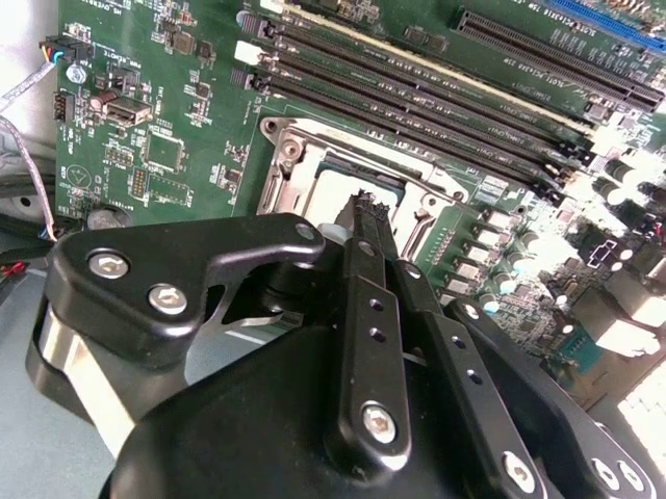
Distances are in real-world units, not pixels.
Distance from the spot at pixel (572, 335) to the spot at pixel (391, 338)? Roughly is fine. Around 20 cm.
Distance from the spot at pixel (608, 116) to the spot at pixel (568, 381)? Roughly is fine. Around 15 cm.
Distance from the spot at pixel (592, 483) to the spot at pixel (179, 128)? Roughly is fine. Around 19 cm.
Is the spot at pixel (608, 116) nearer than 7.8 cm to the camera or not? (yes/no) no
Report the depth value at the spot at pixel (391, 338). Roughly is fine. Roughly 8 cm.
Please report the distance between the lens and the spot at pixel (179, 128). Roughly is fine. Estimated at 19 cm.
